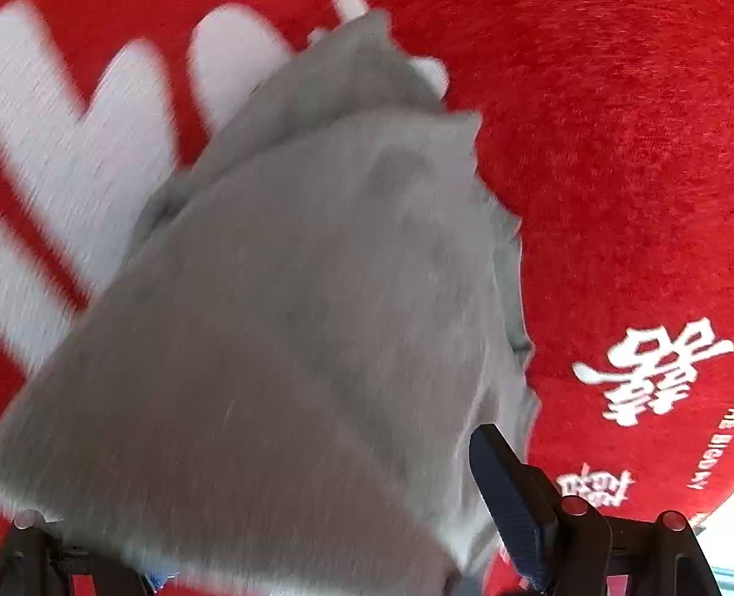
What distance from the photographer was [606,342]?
1.097 feet

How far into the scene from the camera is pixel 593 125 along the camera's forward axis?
216mm

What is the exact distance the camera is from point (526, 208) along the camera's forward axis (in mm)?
282

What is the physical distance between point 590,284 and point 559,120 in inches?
5.99

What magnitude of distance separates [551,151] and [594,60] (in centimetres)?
8.2

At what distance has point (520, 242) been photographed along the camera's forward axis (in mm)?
302

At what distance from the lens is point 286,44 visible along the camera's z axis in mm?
152

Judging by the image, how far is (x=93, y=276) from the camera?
0.302 ft

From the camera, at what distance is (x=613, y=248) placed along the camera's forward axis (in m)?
0.270

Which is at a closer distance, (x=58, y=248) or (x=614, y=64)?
(x=58, y=248)

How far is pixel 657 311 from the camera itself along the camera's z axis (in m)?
0.288

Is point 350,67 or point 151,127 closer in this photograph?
point 151,127

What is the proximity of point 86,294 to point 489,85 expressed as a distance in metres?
0.268

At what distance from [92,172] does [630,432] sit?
0.618 meters

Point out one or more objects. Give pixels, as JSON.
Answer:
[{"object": "folded grey garment", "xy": [286, 309]}]

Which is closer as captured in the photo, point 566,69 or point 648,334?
point 566,69

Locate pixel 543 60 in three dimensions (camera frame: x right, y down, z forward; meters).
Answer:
(0.123, -0.167, 0.201)

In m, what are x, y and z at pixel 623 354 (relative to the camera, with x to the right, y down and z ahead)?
(0.280, 0.055, 0.336)
